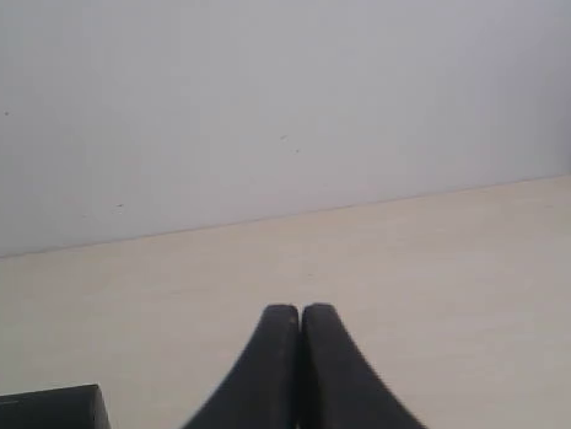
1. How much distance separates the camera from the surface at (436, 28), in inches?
23.3 inches.
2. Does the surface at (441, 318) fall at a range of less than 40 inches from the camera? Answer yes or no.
Yes.
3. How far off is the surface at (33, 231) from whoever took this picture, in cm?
65.9 centimetres.
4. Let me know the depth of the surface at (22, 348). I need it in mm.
527 millimetres.
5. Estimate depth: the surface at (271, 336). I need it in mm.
102 millimetres.
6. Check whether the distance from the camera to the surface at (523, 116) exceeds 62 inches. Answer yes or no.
No.
